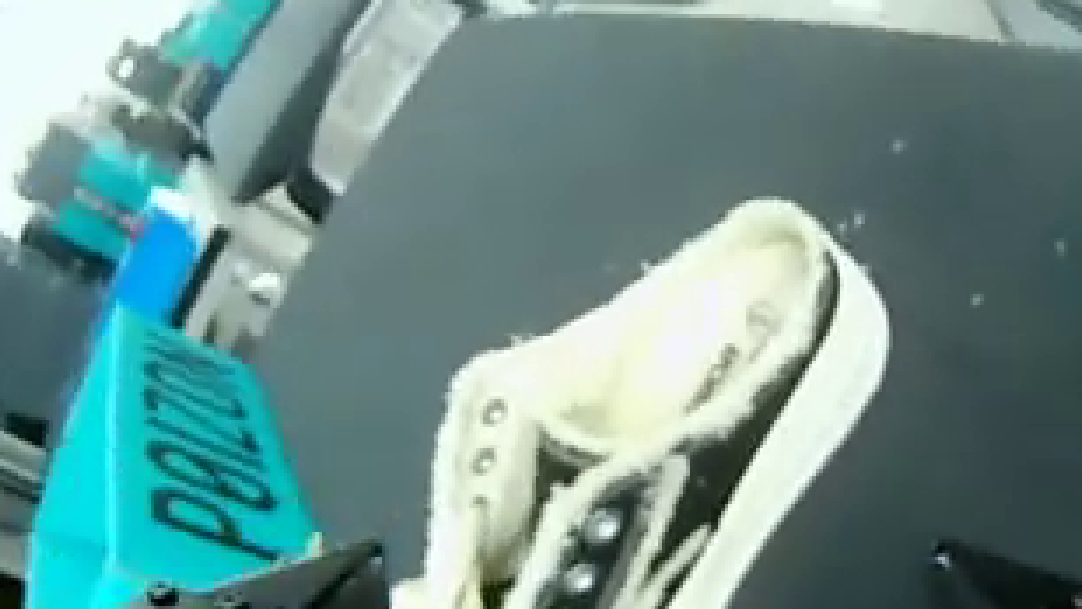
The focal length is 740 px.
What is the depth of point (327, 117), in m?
1.20
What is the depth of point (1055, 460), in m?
0.20
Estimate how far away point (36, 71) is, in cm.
293.8
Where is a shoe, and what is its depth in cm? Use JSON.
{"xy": [621, 456], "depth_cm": 19.8}
